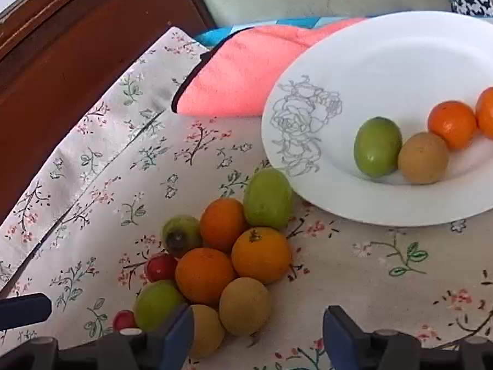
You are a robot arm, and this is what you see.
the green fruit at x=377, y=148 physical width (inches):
1.0
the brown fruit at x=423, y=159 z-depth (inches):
8.0
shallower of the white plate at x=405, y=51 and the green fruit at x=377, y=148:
green fruit
